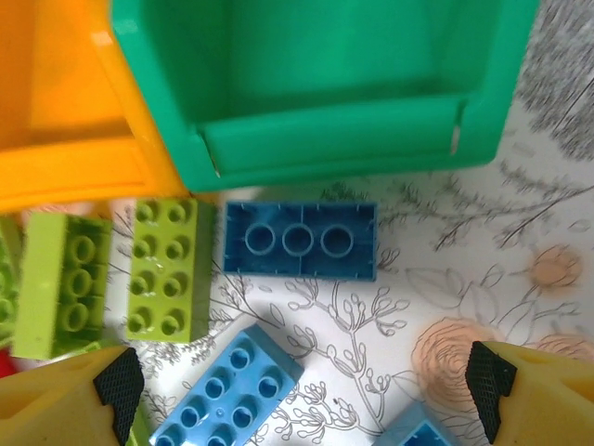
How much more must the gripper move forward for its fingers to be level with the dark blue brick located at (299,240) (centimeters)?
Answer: 6.6 centimeters
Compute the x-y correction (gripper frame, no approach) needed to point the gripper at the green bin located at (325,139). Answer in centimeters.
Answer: right 0.9 centimeters, up 4.2 centimeters
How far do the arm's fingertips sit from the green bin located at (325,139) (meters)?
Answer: 0.081 meters
